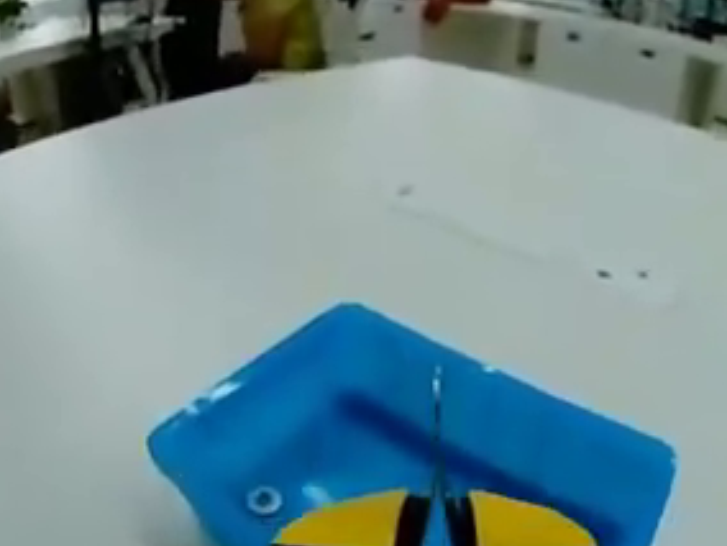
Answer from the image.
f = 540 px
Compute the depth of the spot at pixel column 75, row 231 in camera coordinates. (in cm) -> ~43.0 cm.
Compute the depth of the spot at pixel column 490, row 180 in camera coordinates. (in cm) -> ~53.0 cm.
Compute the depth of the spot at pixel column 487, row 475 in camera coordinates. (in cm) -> ~23.3 cm.
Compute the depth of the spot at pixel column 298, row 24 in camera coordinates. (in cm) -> ~185.9 cm.
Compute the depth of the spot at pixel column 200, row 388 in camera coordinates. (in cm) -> ~28.6 cm.
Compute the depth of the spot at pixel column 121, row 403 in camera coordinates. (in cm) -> ~27.2 cm.
